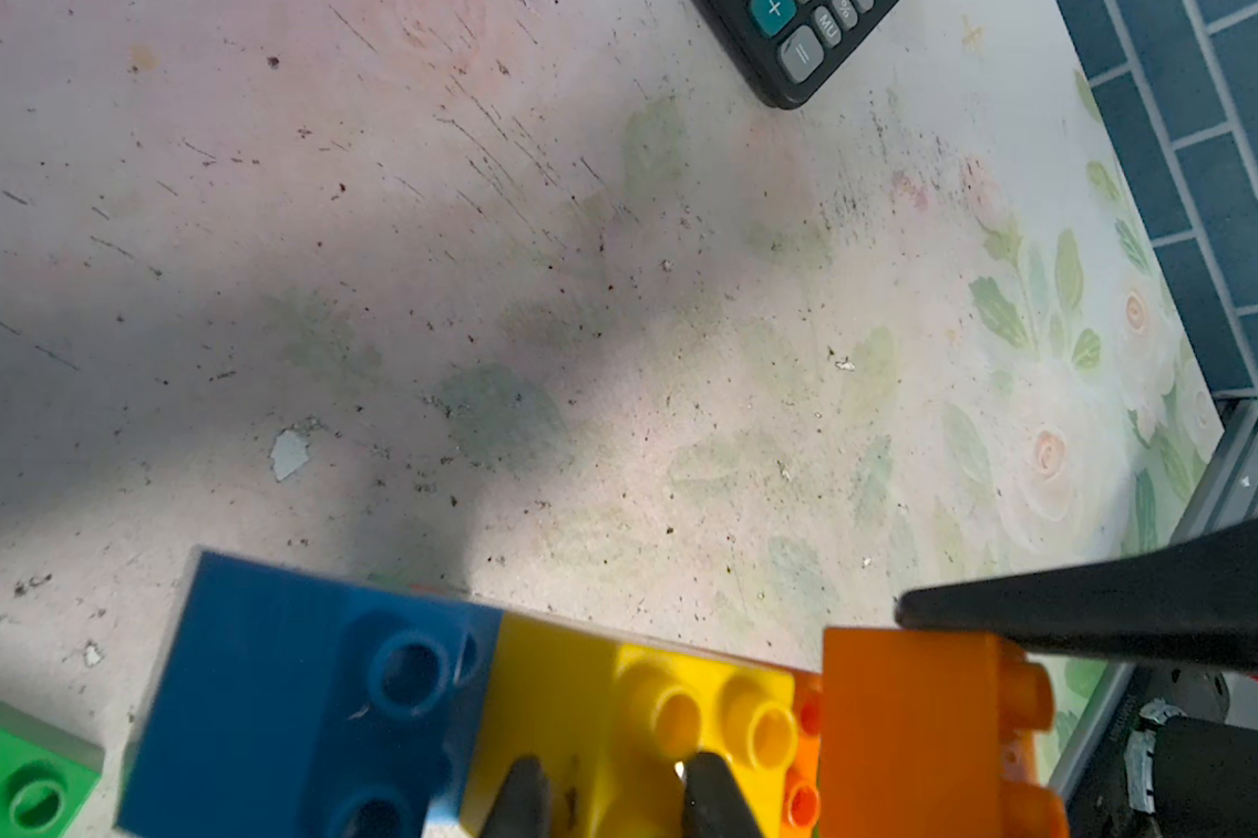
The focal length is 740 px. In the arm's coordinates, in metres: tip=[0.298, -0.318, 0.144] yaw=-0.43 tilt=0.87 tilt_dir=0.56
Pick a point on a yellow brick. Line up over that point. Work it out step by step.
Yellow brick: pixel (615, 701)
Going straight down, the gripper lands at: (616, 766)
Offset right in the picture ≈ -0.004 m
Offset up in the picture ≈ 0.009 m
Picture right, in the arm's axes = (cos(yaw), sin(yaw)) = (cos(-0.43), sin(-0.43)) = (0.909, -0.417)
Picture up, in the arm's axes = (-sin(yaw), cos(yaw)) = (0.417, 0.909)
Move = offset right × picture right + offset up × picture up = -0.004 × (0.909, -0.417) + 0.009 × (0.417, 0.909) = (0.000, 0.010) m
Target = tip + move = (0.298, -0.318) + (0.000, 0.010) = (0.298, -0.308) m
Length of the move = √(0.000² + 0.010²) = 0.010 m
Already lined up (within 0.02 m)? 0.010 < 0.02, so yes
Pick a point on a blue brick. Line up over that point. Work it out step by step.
Blue brick: pixel (268, 725)
Going straight down, the gripper lands at: (616, 766)
Offset right in the picture ≈ -0.040 m
Offset up in the picture ≈ 0.007 m
Picture right, in the arm's axes = (cos(yaw), sin(yaw)) = (cos(-0.43), sin(-0.43)) = (0.909, -0.417)
Picture up, in the arm's axes = (-sin(yaw), cos(yaw)) = (0.417, 0.909)
Move = offset right × picture right + offset up × picture up = -0.040 × (0.909, -0.417) + 0.007 × (0.417, 0.909) = (-0.033, 0.023) m
Target = tip + move = (0.298, -0.318) + (-0.033, 0.023) = (0.265, -0.295) m
Length of the move = √((-0.033)² + 0.023²) = 0.040 m
Already lined up (within 0.02 m)? 0.040 ≥ 0.02, so no
